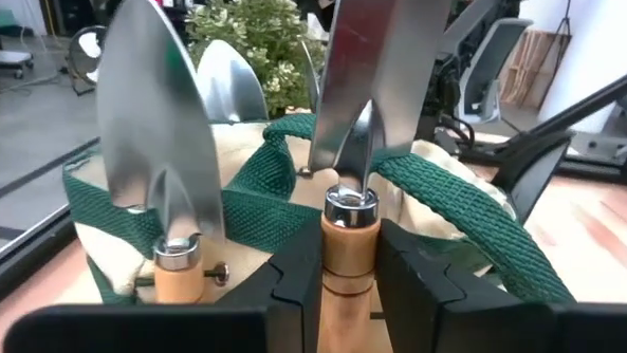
Based on this photo, what's the distance between the surface at (30, 123) and the surface at (287, 256)? Give it in centimeters. Format: JSON
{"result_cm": 368}
What's the depth to the surface at (500, 184)? Give it in centimeters. Format: JSON
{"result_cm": 17}
What's the z-distance of the surface at (602, 76) from the camera? Give it in centimeters. Format: JSON
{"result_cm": 334}
how far away is the surface at (262, 63) from the camera in this shot
Give it in centimeters. Format: JSON
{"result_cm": 39}
Farther one, the surface at (287, 256) or the surface at (30, 123)? Format: JSON
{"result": "surface at (30, 123)"}
